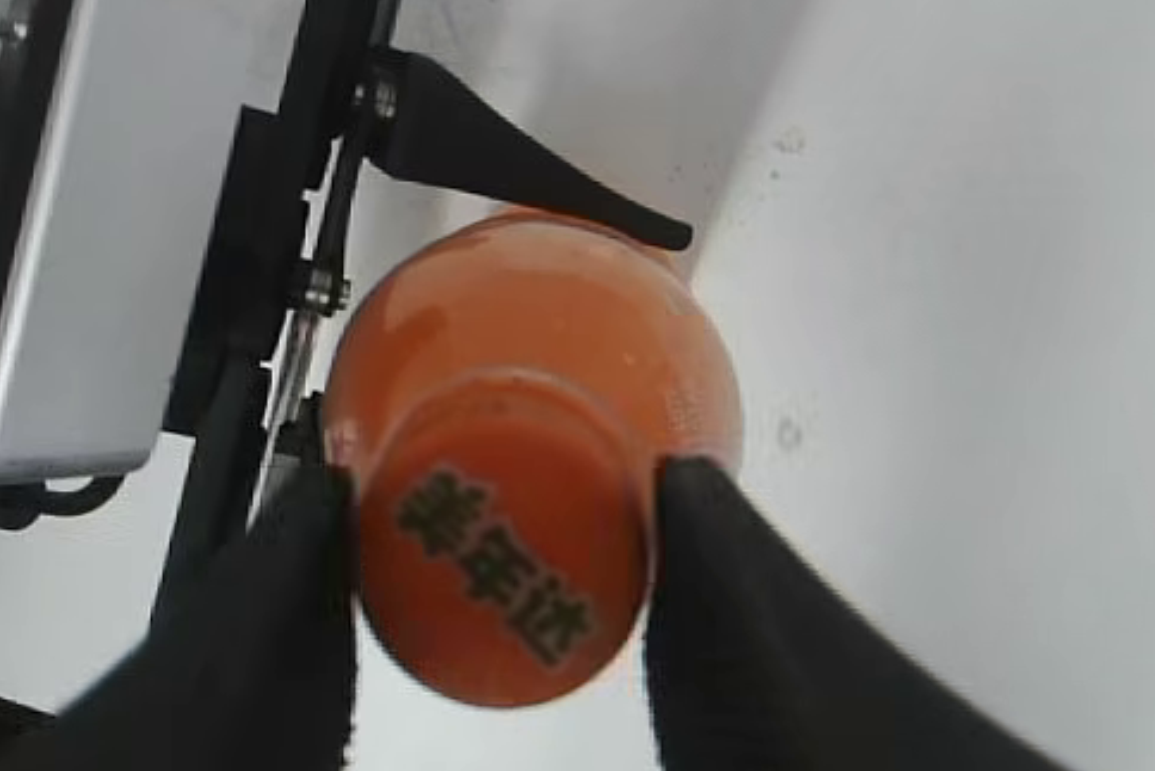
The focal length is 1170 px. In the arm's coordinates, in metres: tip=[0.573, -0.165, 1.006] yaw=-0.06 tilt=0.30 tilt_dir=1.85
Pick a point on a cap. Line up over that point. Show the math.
Cap: at (502, 581)
Spot straight below the gripper: (507, 555)
Gap right in the image ≈ 0.001 m
Gap up in the image ≈ 0.001 m
Image right, in the arm's axes = (cos(yaw), sin(yaw)) = (cos(-0.06), sin(-0.06)) = (0.998, -0.060)
Image up, in the arm's axes = (-sin(yaw), cos(yaw)) = (0.060, 0.998)
Move = gap right · image right + gap up · image up = 0.001 · (0.998, -0.060) + 0.001 · (0.060, 0.998) = (0.001, 0.001) m
Target = tip + move = (0.573, -0.165) + (0.001, 0.001) = (0.574, -0.164) m
Length of the move = √(0.001² + 0.001²) = 0.001 m
Lined up already (within 0.02 m)? 0.001 < 0.02, so yes
